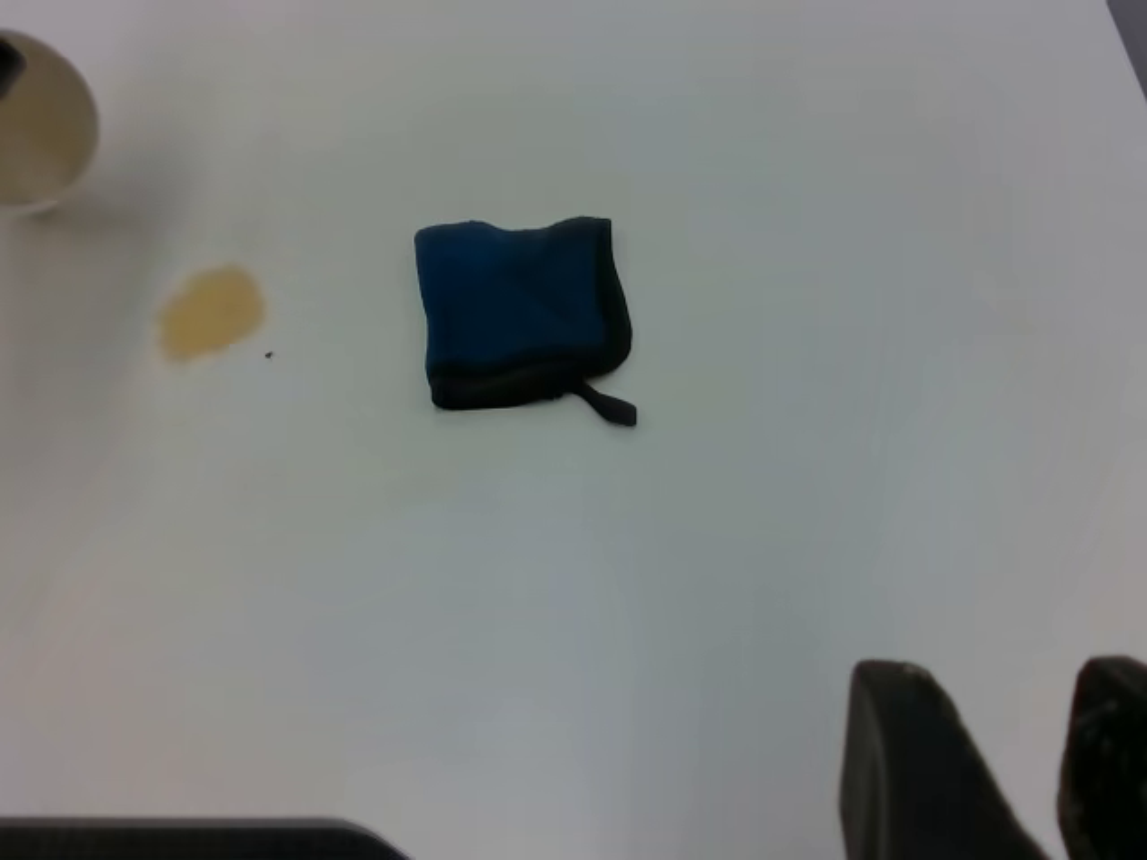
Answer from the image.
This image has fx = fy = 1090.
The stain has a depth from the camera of 60.6 centimetres.
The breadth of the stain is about 5.9 centimetres.
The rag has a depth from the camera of 57.3 centimetres.
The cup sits 56.3 centimetres from the camera.
